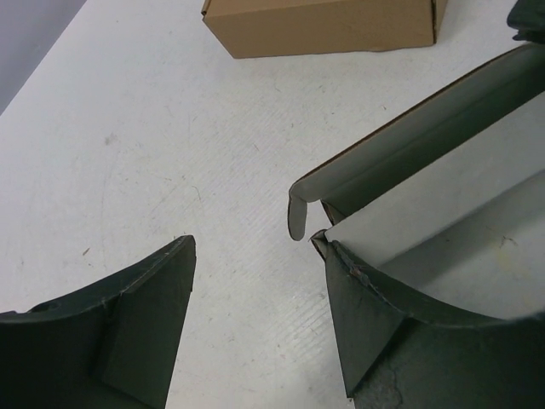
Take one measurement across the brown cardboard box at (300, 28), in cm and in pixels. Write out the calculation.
Real size ≈ 17.9 cm
Edges: (210, 28), (438, 28)
Apparent size = 438 − 210 = 228 px
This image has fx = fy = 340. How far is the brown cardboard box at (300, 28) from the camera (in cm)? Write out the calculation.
Distance from the camera = focal length × real size / apparent size = 340 × 17.9 / 228 = 26.7 cm
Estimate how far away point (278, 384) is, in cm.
22.7
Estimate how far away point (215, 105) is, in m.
0.32
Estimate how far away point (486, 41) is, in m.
0.21
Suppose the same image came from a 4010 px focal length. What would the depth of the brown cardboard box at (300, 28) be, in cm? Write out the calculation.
Distance from the camera = focal length × real size / apparent size = 4010 × 17.9 / 228 = 314.8 cm
